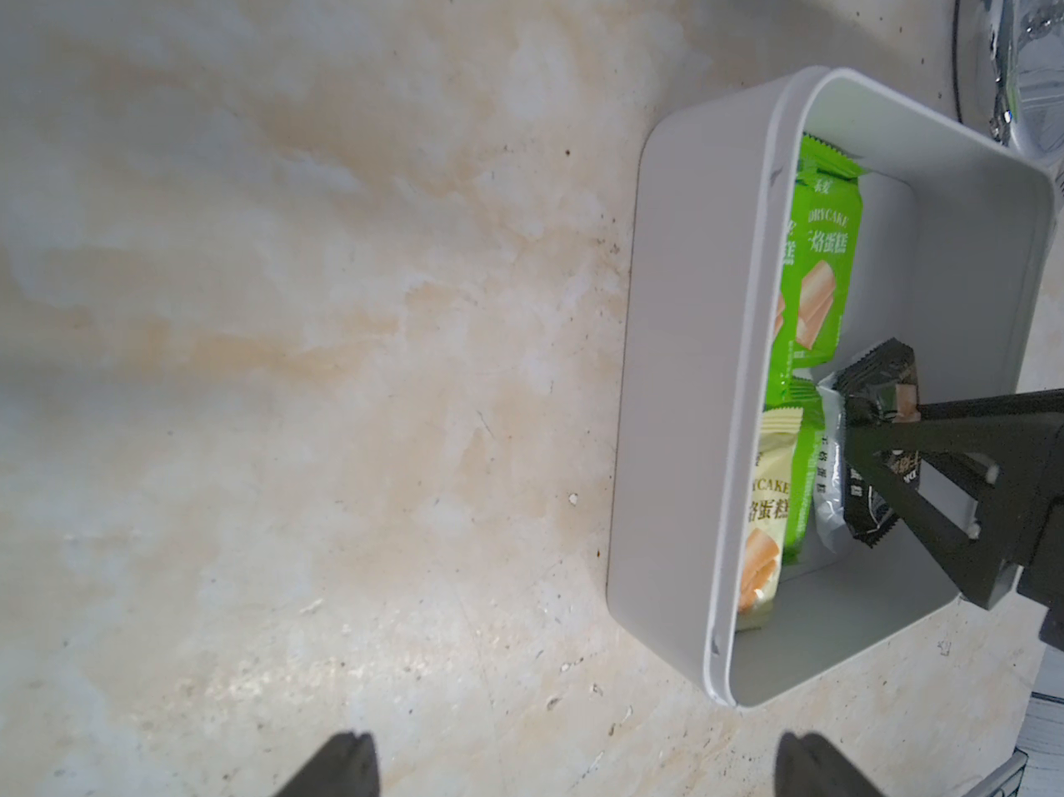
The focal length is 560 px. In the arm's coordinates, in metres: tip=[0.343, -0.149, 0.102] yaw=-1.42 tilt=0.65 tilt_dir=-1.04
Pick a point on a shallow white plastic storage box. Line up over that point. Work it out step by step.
Shallow white plastic storage box: pixel (955, 231)
Spot straight below the gripper: (385, 545)
Error right in the picture: about 0.250 m
Error up in the picture: about 0.088 m
Picture right, in the arm's axes = (cos(yaw), sin(yaw)) = (cos(-1.42), sin(-1.42)) = (0.150, -0.989)
Picture up, in the arm's axes = (-sin(yaw), cos(yaw)) = (0.989, 0.150)
Move = error right * picture right + error up * picture up = 0.250 * (0.150, -0.989) + 0.088 * (0.989, 0.150) = (0.125, -0.234) m
Goal = tip + move = (0.343, -0.149) + (0.125, -0.234) = (0.468, -0.383) m
Length of the move = sqrt(0.125^2 + (-0.234)^2) = 0.265 m
Lined up to begin with (within 0.02 m)? 0.265 >= 0.02, so no
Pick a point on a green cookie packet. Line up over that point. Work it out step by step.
Green cookie packet: pixel (827, 206)
Spot straight below the gripper: (385, 545)
Error right in the picture: about 0.160 m
Error up in the picture: about 0.093 m
Picture right, in the arm's axes = (cos(yaw), sin(yaw)) = (cos(-1.42), sin(-1.42)) = (0.150, -0.989)
Picture up, in the arm's axes = (-sin(yaw), cos(yaw)) = (0.989, 0.150)
Move = error right * picture right + error up * picture up = 0.160 * (0.150, -0.989) + 0.093 * (0.989, 0.150) = (0.116, -0.144) m
Goal = tip + move = (0.343, -0.149) + (0.116, -0.144) = (0.459, -0.293) m
Length of the move = sqrt(0.116^2 + (-0.144)^2) = 0.185 m
Lined up to begin with (within 0.02 m)? 0.185 >= 0.02, so no
